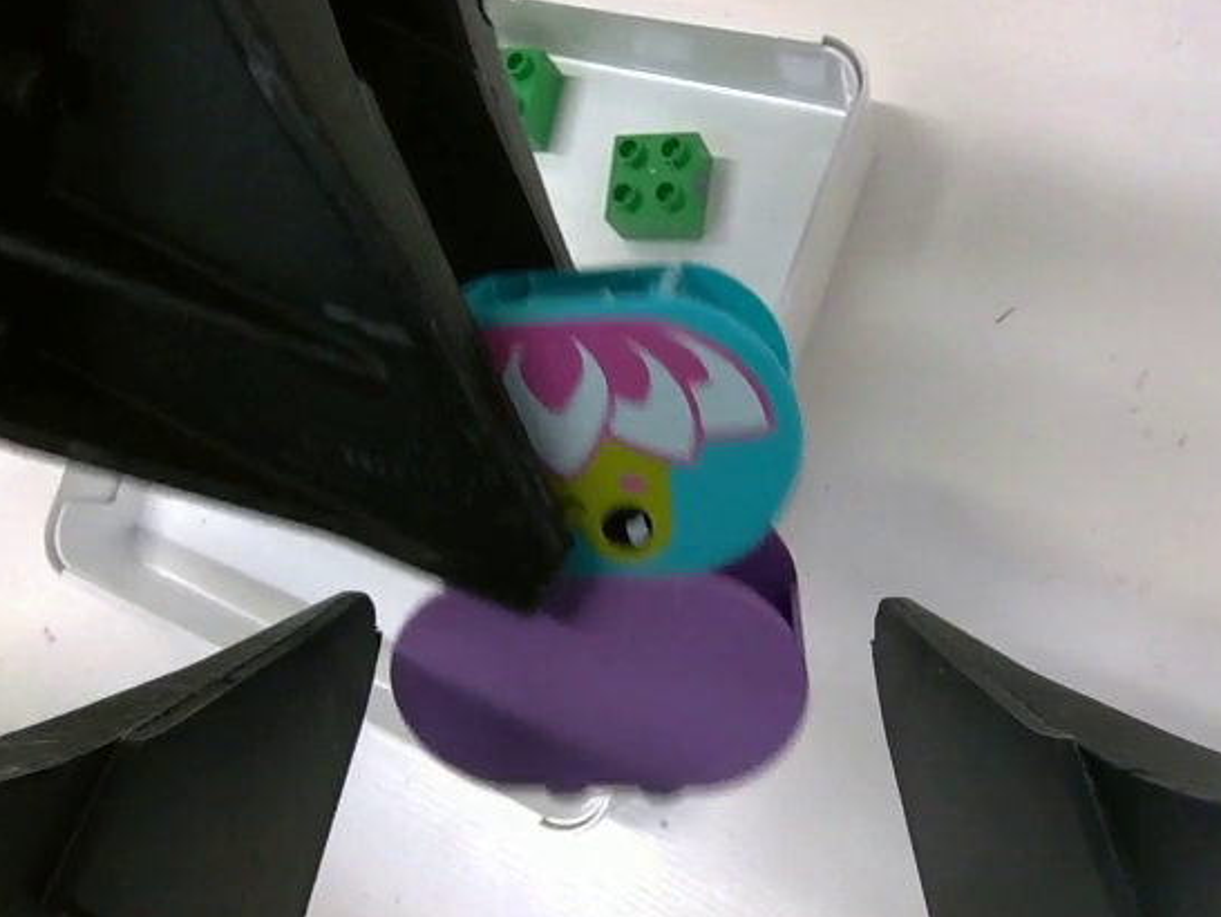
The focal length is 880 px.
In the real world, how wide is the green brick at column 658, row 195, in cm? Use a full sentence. The span of the green brick at column 658, row 195 from edge to edge is 3.5 cm.
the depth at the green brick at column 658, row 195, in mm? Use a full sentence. The z-distance from the camera to the green brick at column 658, row 195 is 305 mm.
